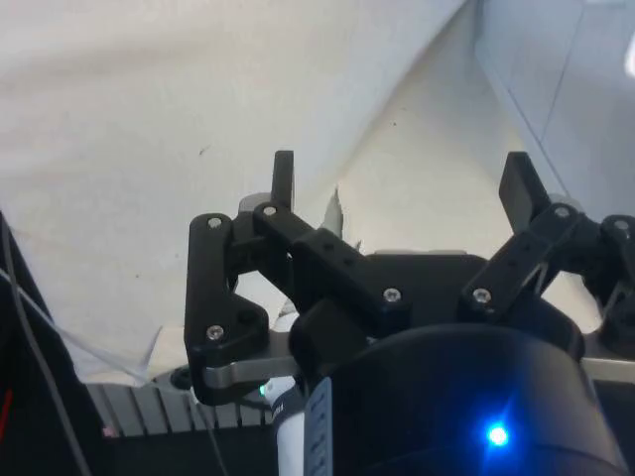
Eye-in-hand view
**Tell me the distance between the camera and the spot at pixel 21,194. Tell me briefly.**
644 mm or so.

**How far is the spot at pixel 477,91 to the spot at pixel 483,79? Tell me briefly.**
Approximately 14 mm.

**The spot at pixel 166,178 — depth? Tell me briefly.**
Its depth is about 647 mm.

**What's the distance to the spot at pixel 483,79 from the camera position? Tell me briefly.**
Estimated at 593 mm.

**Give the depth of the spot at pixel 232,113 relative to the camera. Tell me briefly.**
Depth: 597 mm.

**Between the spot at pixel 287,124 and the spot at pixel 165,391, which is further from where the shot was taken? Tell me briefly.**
The spot at pixel 165,391 is the farther one.

